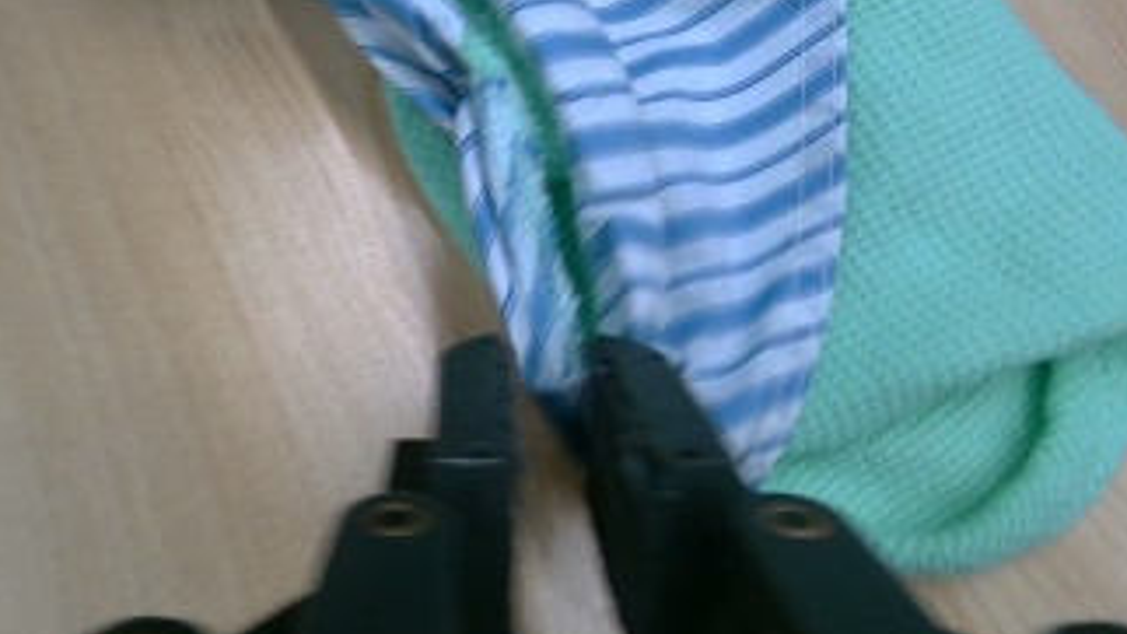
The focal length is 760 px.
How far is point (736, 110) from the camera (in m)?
0.124
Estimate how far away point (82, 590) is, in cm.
11.0
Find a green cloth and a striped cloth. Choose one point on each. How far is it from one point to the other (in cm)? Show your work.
Green cloth: at (1030, 292), depth ≈ 13.4 cm
Striped cloth: at (614, 61), depth ≈ 10.8 cm
Difference across the image ≈ 8.5 cm
Depth difference = 13.4 - 10.8 = 2.6 cm
Total distance = √(difference across the image² + depth difference²) = √(8.5² + 2.6²) = 8.9 cm
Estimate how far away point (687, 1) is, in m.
0.134
